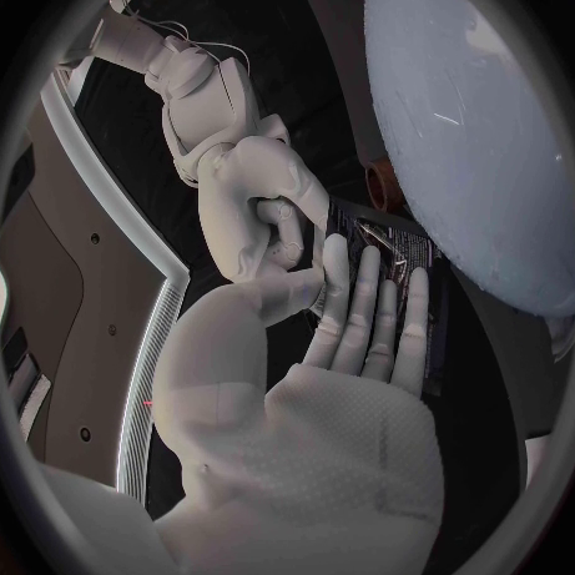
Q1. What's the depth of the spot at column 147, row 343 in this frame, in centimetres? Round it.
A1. Maybe 102 centimetres.

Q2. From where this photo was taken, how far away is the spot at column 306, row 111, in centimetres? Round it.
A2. Approximately 78 centimetres.

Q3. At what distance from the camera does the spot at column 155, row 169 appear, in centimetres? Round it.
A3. I'd estimate 91 centimetres.

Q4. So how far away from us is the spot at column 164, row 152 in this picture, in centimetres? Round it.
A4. 85 centimetres from the camera.

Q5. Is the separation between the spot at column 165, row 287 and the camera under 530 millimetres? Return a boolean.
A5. false

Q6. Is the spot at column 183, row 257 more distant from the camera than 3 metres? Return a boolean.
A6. false

